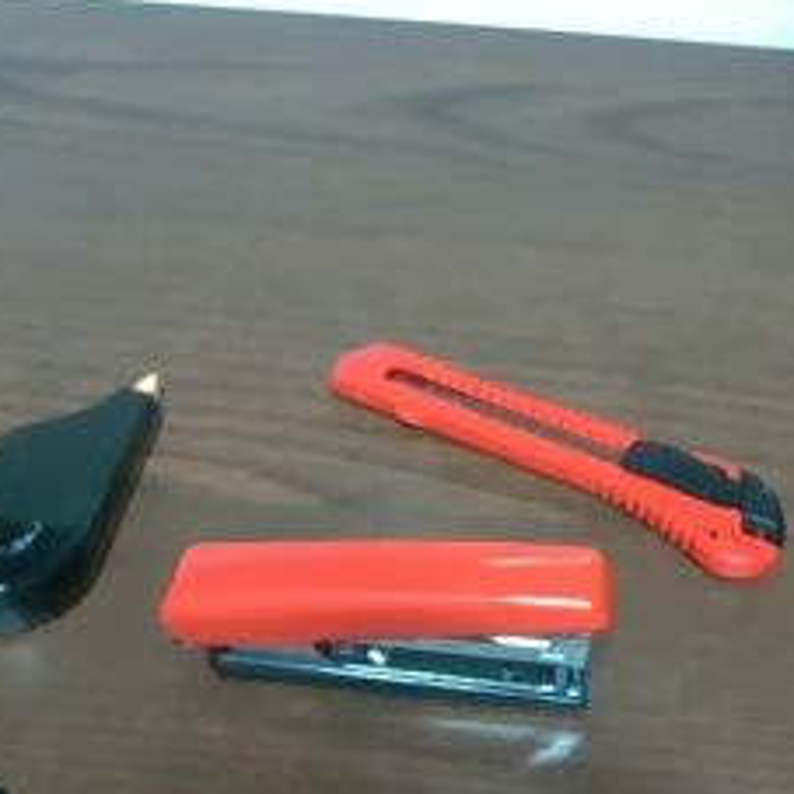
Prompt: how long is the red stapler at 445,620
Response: 9.9 cm.

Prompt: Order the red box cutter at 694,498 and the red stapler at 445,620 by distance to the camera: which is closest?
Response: The red stapler.

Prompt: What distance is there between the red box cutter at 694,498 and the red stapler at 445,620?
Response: 9.4 cm.

